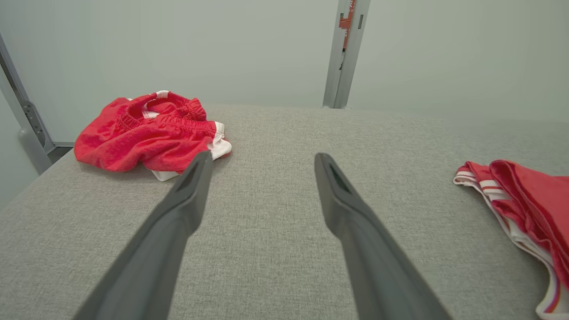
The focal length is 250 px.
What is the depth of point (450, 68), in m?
0.690
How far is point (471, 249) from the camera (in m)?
0.204
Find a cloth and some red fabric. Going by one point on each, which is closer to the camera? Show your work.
Cloth: at (530, 197), depth ≈ 19.9 cm
Red fabric: at (126, 139), depth ≈ 27.4 cm
Depths: 19.9 < 27.4
Answer: cloth
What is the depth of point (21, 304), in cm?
17.3
